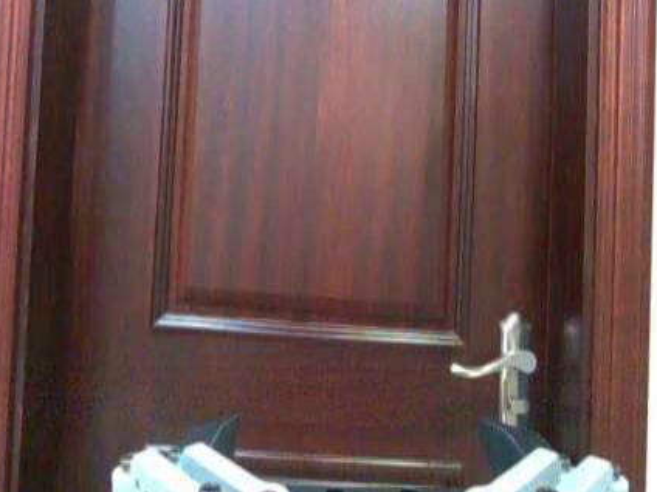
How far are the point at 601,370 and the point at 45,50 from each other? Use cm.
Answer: That's roughly 69.9 centimetres.
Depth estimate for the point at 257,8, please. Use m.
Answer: 0.703 metres or so.
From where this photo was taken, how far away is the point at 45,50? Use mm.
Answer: 573 millimetres from the camera.
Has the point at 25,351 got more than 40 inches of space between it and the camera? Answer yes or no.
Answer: No.
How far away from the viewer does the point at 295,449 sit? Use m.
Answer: 0.666 metres, roughly.
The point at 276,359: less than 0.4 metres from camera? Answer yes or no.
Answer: No.
